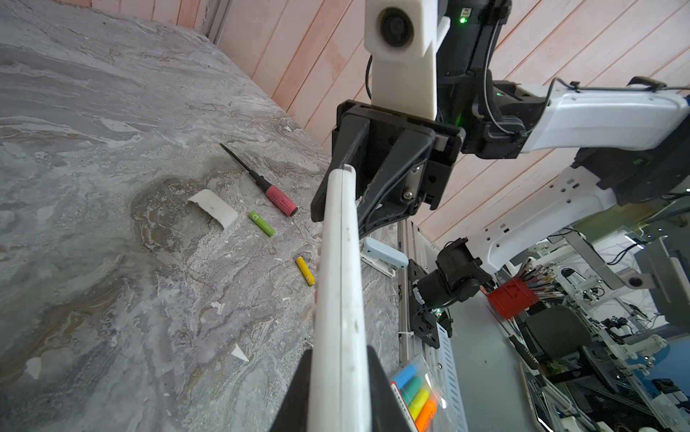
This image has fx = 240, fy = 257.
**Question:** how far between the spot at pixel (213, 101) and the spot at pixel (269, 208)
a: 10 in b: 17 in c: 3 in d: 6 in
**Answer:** a

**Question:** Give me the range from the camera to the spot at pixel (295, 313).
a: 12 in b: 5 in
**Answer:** a

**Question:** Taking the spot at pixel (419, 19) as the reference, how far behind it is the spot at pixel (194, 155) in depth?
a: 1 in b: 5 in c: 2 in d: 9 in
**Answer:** d

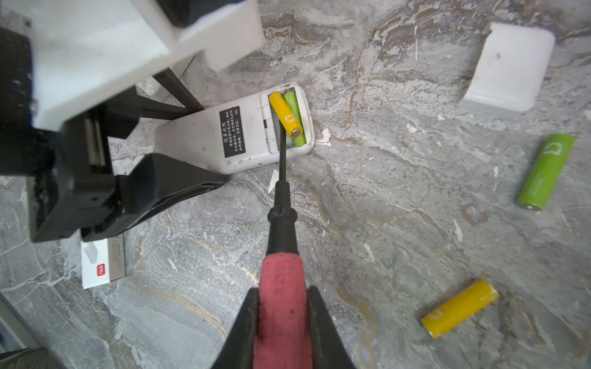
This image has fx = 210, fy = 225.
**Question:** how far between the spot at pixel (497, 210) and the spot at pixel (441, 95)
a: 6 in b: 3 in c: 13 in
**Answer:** b

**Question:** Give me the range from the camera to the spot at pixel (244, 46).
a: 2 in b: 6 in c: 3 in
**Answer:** c

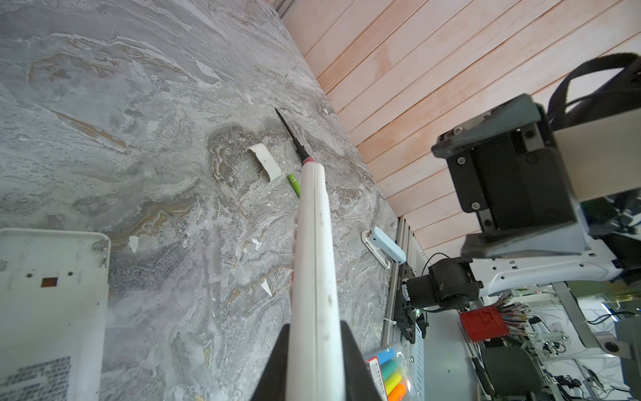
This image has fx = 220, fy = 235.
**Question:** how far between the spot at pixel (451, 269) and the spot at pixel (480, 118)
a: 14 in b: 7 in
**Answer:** a

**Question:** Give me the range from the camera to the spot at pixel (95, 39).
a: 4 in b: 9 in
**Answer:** b

